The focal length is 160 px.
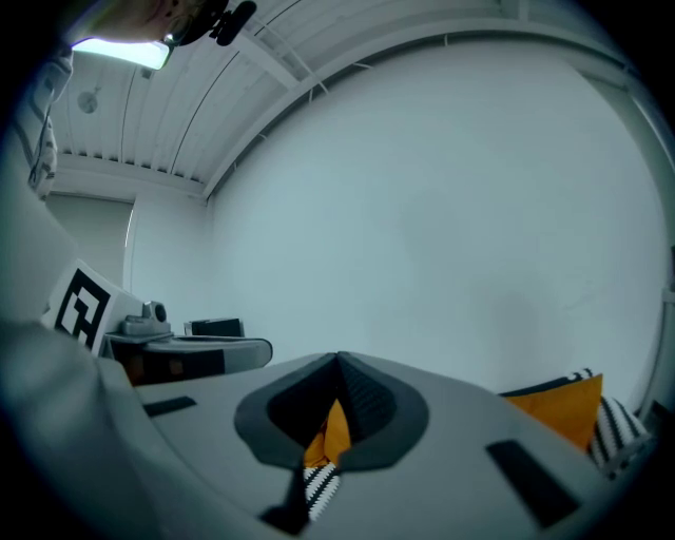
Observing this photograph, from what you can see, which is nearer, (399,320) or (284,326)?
(399,320)

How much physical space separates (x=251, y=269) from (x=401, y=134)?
128.2cm

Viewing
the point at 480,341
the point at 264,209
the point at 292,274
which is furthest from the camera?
the point at 264,209

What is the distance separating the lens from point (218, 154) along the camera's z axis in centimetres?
137.7

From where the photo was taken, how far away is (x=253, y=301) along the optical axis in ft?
3.67

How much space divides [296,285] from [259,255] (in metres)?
0.43

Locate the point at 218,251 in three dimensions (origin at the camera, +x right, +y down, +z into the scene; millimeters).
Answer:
(-1316, -244, 1522)

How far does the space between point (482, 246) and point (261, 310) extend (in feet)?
4.21

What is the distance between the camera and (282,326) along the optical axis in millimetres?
942

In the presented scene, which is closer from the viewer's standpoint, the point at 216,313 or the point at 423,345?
the point at 423,345

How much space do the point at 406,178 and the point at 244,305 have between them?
1.39 meters

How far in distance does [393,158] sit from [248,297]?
1320 millimetres

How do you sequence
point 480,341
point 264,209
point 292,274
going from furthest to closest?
1. point 264,209
2. point 292,274
3. point 480,341

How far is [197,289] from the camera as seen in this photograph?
1474 millimetres

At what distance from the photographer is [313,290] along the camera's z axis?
2.698 feet

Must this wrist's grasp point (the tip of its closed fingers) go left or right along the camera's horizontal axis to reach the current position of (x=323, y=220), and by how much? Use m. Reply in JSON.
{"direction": "left", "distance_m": 0.068}

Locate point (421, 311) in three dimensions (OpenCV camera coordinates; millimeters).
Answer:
(316, 145, 555)

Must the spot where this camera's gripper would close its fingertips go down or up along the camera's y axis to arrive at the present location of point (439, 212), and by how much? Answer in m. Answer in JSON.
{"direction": "up", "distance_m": 0.286}

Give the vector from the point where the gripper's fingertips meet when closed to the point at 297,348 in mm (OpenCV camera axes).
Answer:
(-224, 385, 759)

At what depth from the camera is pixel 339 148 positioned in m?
0.77

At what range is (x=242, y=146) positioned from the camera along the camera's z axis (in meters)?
1.23

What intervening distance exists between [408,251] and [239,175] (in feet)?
5.92

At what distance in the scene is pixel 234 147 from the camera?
1220mm

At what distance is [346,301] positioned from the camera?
0.72 m

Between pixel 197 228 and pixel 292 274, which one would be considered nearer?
pixel 292 274

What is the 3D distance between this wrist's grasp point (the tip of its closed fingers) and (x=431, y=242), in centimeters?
59.1

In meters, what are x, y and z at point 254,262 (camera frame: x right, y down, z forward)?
(-0.624, -0.086, 1.119)
